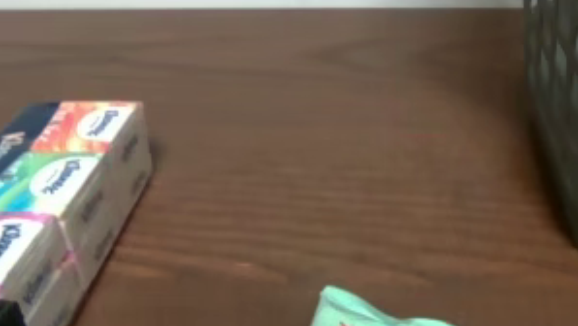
Query: Say the depth of the spot at pixel (383, 259).
Result: Estimated at 339 mm.
Query: Identify whichever of the spot at pixel (291, 84) and the spot at pixel (45, 292) lies farther from the camera.
Result: It's the spot at pixel (291, 84).
Query: What distance separates the spot at pixel (51, 191) from the camera?
Result: Approximately 314 mm.
Query: What is the distance between the camera and the spot at pixel (340, 220)?
Result: Roughly 365 mm from the viewpoint.
